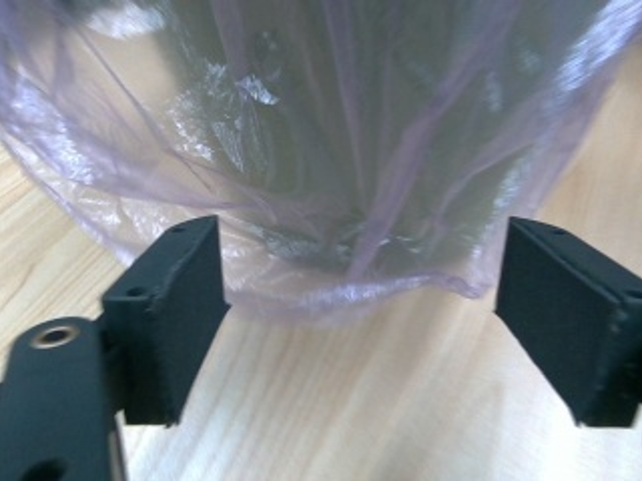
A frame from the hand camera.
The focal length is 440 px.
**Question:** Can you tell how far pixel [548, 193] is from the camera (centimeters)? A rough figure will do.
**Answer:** 23

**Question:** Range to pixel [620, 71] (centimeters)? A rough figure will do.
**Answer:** 30

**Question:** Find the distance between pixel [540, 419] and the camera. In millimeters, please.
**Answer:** 159

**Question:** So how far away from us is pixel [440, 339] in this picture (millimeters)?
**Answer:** 183

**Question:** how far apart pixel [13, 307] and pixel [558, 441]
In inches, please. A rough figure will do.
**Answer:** 10

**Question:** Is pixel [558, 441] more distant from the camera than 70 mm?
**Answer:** yes

